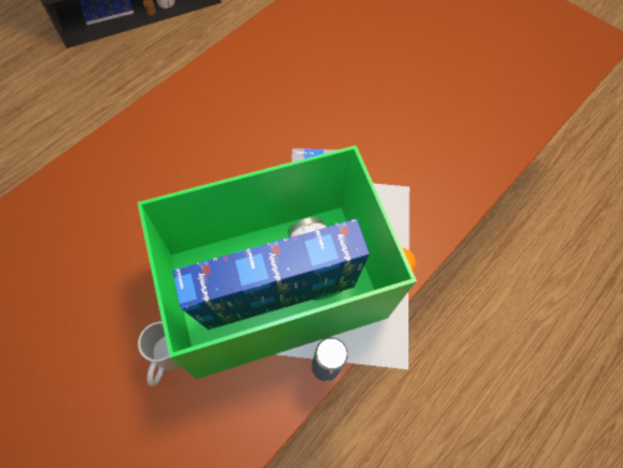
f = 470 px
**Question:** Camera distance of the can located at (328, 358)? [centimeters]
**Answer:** 75.7

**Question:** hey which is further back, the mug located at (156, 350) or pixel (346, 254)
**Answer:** mug located at (156, 350)

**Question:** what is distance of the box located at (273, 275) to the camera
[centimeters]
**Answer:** 65.4

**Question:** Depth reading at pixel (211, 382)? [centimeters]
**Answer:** 86.2

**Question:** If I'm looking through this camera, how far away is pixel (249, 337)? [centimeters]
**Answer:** 70.8

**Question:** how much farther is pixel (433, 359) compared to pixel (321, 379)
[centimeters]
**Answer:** 71.2

